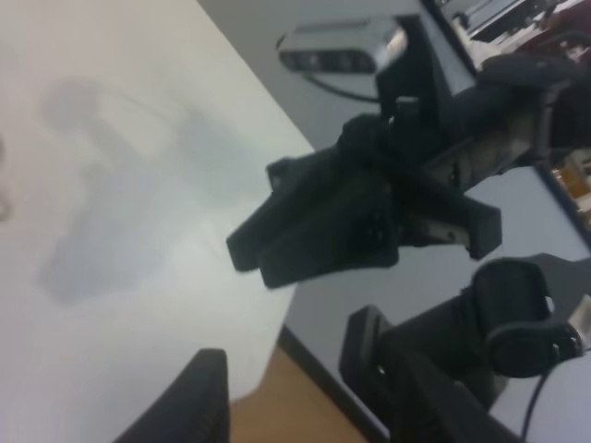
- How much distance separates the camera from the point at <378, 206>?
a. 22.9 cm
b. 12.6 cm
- a. 22.9 cm
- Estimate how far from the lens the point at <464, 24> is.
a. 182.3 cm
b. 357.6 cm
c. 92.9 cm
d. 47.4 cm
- c. 92.9 cm
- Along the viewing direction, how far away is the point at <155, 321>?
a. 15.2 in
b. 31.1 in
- a. 15.2 in
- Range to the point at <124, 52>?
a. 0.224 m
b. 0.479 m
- b. 0.479 m
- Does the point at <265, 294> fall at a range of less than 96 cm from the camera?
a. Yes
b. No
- a. Yes
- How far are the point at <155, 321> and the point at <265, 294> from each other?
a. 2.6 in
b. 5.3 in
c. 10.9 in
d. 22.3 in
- b. 5.3 in
